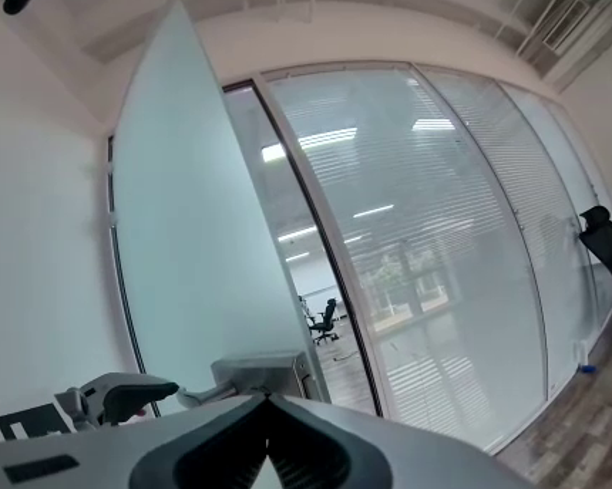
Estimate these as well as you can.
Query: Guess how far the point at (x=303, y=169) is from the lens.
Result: 37.6 inches.
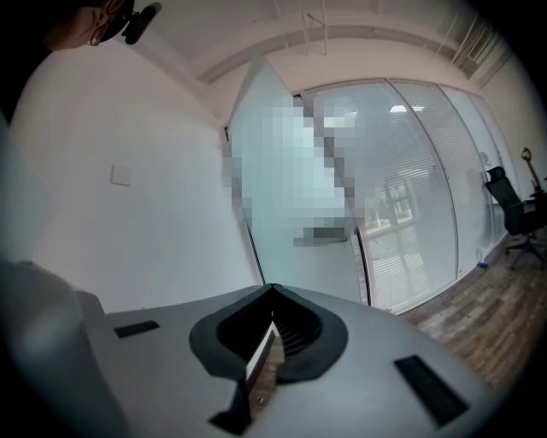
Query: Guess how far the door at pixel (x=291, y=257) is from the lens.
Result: 29.1 inches.
